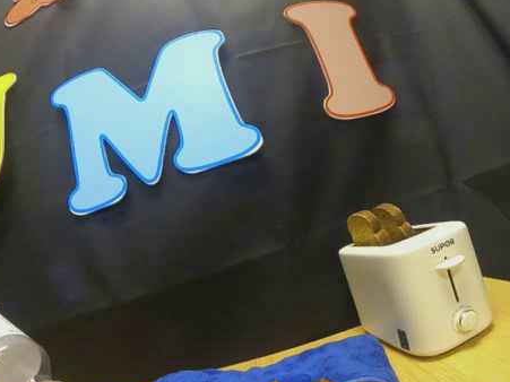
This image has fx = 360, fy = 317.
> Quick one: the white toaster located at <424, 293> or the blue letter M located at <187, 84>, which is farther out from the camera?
the blue letter M
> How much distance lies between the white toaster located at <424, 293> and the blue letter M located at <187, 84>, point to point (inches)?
21.3 inches
